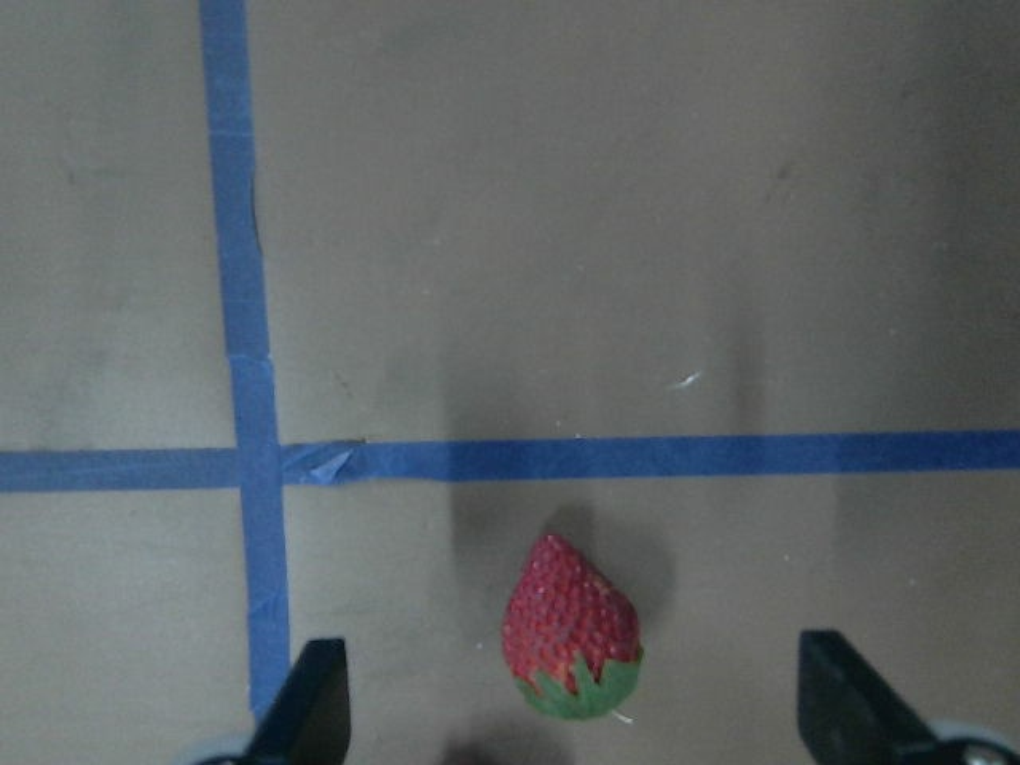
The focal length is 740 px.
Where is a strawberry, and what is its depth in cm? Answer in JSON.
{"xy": [571, 646], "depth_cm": 15.8}
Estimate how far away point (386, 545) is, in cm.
18.1
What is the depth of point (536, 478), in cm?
17.9
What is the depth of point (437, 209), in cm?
16.8
